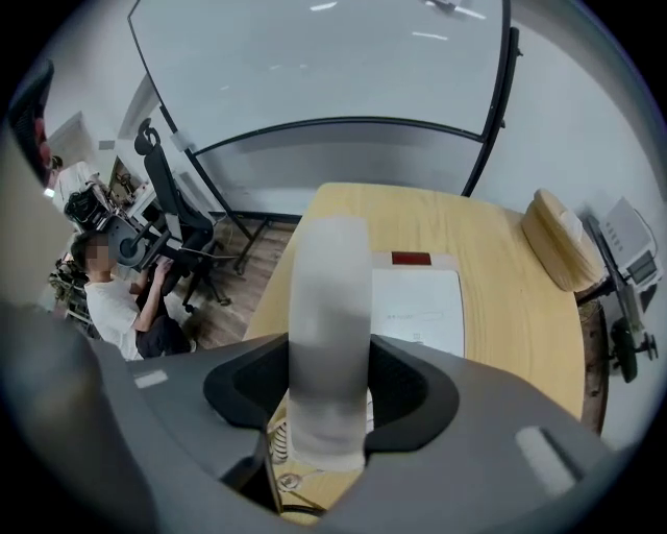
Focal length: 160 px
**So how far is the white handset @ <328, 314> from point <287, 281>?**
6.6 inches.

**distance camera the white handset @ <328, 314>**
3.2 inches.

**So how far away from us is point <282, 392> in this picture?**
3.0 inches.

